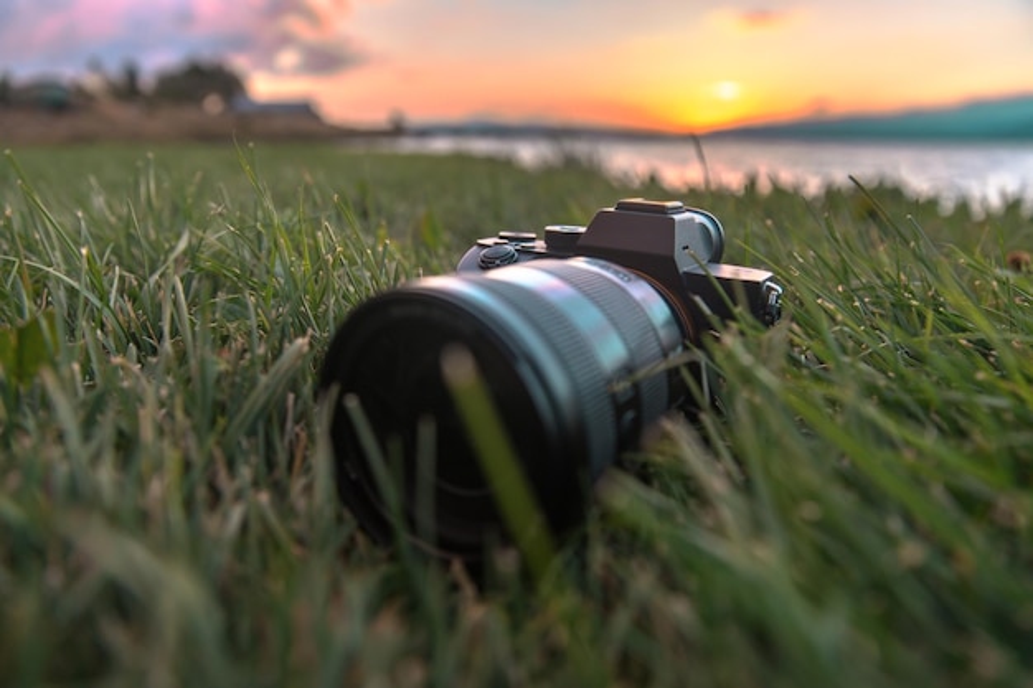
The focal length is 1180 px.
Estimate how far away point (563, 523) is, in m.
0.400
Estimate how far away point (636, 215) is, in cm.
54.0
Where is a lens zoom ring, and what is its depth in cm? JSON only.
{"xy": [571, 362], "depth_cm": 41.1}
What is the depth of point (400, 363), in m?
0.429
